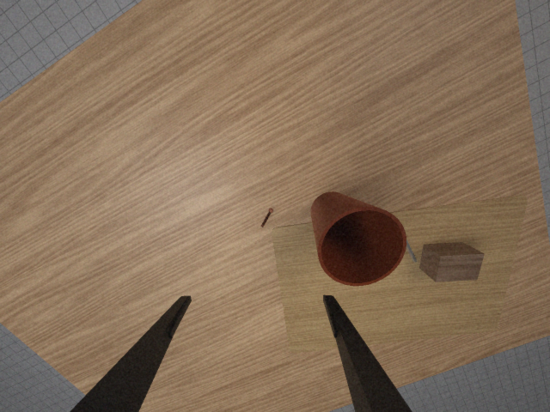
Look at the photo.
From the look of it, the cup at <356, 239> is 23.7 centimetres from the camera.
Along the camera's viewing axis, the bolt at <267, 216> is 27.0 centimetres out.
The range offset of the spot at <406, 333> beyond the spot at <400, 202> is 6.5 centimetres.
The direct distance between the bolt at <267, 216> and the block at <451, 262> works out to 23.9 centimetres.
The distance of the spot at <182, 35> from the cup at <356, 239> is about 28.7 centimetres.
